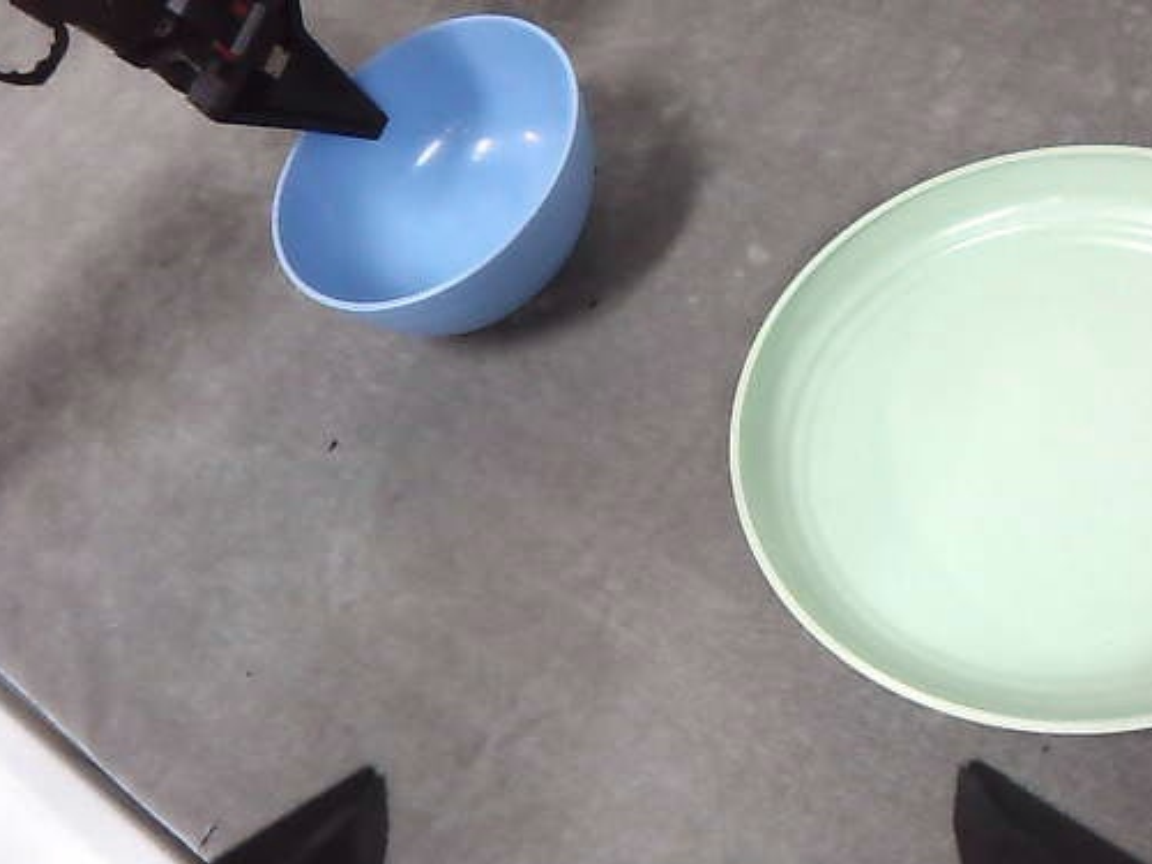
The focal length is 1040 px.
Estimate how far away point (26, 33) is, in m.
0.62
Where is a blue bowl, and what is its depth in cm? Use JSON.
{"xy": [425, 229], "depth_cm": 44.6}
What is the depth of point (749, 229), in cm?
40.9
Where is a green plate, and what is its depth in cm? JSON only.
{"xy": [1058, 448], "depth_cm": 33.4}
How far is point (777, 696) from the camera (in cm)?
33.5
